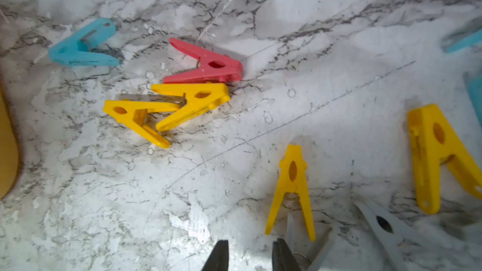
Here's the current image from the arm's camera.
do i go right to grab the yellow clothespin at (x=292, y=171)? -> yes
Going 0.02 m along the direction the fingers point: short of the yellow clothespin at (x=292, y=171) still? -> yes
